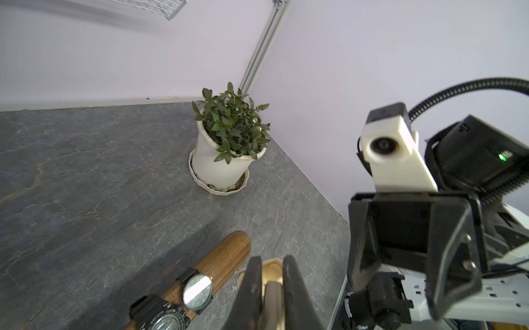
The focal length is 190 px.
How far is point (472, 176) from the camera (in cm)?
17.3
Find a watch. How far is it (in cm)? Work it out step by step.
Location: (155, 314)
Edge pixels: (129, 312), (184, 312)
Span in the image = 184 − 129 = 55 px
Physical span ≈ 6.3 cm
Distance from the camera = focal length × physical span / span in the image = 190 × 6.3 / 55 = 21.8 cm
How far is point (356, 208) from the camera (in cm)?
17.8
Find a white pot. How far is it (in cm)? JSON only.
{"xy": [221, 174], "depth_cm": 43.3}
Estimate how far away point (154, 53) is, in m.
0.502
